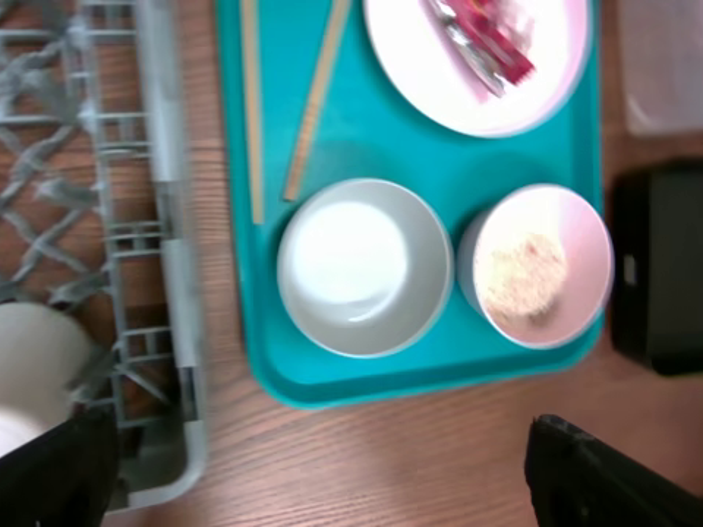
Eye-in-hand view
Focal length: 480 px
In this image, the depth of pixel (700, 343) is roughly 475 mm.
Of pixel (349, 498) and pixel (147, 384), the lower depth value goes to pixel (147, 384).
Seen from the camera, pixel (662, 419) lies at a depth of 470 mm.
